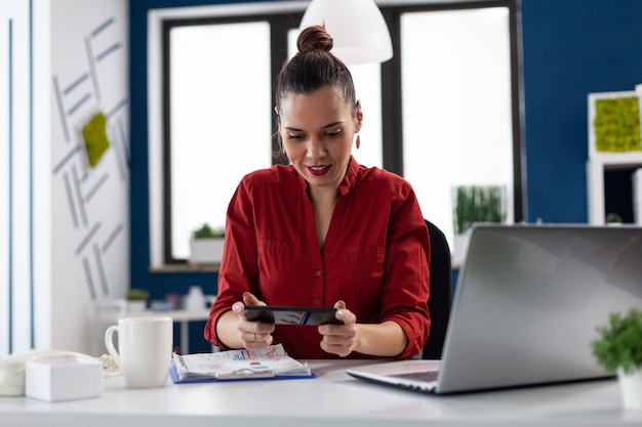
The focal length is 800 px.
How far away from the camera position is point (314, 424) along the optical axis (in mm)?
850

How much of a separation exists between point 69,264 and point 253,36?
1814 mm

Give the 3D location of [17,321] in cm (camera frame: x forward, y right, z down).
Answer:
(388, -147, 52)

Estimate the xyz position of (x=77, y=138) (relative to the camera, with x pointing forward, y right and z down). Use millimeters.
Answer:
(4219, -1279, -393)

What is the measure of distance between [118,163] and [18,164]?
2.70 feet

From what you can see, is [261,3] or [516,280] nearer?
[516,280]

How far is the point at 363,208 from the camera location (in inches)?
66.5

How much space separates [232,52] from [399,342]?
12.3 feet

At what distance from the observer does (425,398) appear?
97 cm

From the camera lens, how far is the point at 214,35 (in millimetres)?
4973

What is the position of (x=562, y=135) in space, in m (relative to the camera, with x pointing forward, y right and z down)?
(4.13, 1.24, -0.40)

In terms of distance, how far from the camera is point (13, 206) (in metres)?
3.92

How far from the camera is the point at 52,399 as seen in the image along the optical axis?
0.97 meters

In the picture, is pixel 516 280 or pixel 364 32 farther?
pixel 364 32

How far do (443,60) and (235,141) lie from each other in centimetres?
134

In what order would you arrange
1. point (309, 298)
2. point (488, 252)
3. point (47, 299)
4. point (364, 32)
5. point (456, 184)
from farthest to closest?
point (456, 184)
point (47, 299)
point (364, 32)
point (309, 298)
point (488, 252)

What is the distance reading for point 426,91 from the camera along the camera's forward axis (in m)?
4.75

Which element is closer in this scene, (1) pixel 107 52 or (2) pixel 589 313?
(2) pixel 589 313

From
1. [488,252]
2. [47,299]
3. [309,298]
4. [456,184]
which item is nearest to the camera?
[488,252]

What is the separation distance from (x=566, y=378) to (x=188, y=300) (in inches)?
139

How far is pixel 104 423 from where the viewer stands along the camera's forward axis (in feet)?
2.92

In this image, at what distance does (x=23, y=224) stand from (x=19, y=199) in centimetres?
13

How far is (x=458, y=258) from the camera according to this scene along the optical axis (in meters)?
4.30
